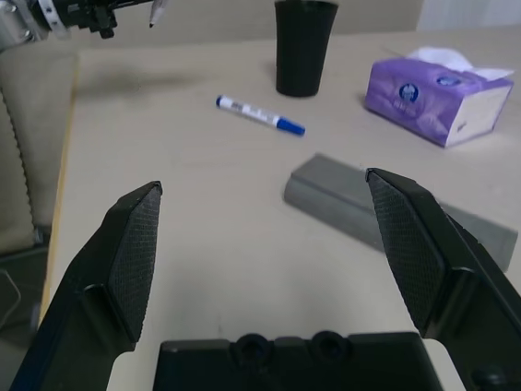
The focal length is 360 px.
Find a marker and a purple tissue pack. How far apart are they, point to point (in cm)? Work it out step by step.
Marker: at (251, 112), depth ≈ 43.7 cm
Purple tissue pack: at (451, 107), depth ≈ 36.7 cm
Gap in the image plane ≈ 20.2 cm
Depth gap = 43.7 − 36.7 = 7.0 cm
Straight-line distance = √(gap in the image plane² + depth gap²) = √(20.2² + 7.0²) = 21.4 cm
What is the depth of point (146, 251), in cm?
10.9
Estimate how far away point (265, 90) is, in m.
0.520
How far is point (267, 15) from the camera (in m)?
1.093
